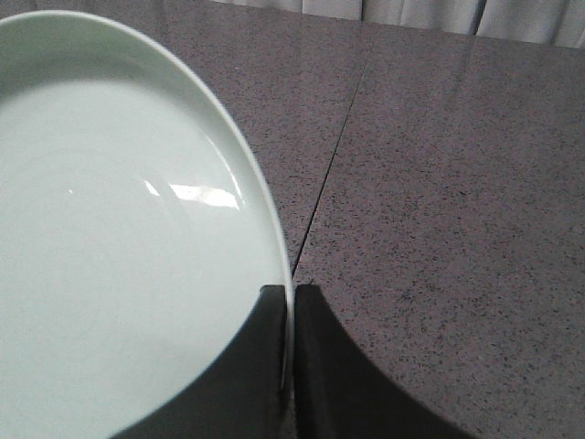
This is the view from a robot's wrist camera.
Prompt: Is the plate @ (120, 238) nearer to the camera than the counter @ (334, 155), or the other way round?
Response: the plate

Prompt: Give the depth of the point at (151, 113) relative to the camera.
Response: 14.8cm

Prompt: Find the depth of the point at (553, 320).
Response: 32.2cm

